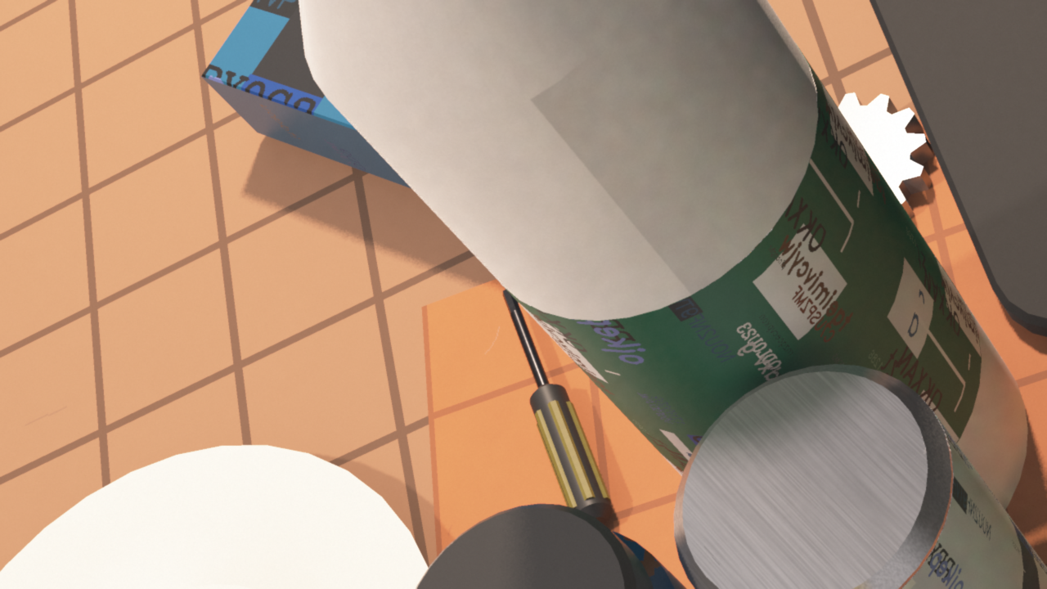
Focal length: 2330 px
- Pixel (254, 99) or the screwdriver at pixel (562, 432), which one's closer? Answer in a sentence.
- In the depth comparison of the screwdriver at pixel (562, 432) and pixel (254, 99), the closer one is the screwdriver at pixel (562, 432).
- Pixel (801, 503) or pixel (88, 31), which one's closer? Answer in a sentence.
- In the depth comparison of pixel (88, 31) and pixel (801, 503), the closer one is pixel (801, 503).
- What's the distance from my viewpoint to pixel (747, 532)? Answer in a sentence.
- The depth at pixel (747, 532) is 51.5 cm.
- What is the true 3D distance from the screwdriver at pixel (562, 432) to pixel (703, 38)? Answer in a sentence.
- A straight line from the screwdriver at pixel (562, 432) to pixel (703, 38) would be 24.0 cm long.
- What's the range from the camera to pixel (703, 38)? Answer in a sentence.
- Looking through the camera, pixel (703, 38) is about 47.6 cm away.
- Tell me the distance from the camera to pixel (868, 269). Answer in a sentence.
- The depth at pixel (868, 269) is 54.5 cm.
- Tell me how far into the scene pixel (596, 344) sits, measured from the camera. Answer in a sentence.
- Pixel (596, 344) has a depth from the camera of 53.5 cm.
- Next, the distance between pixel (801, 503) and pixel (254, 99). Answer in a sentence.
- The straight-line distance between pixel (801, 503) and pixel (254, 99) is 35.2 cm.
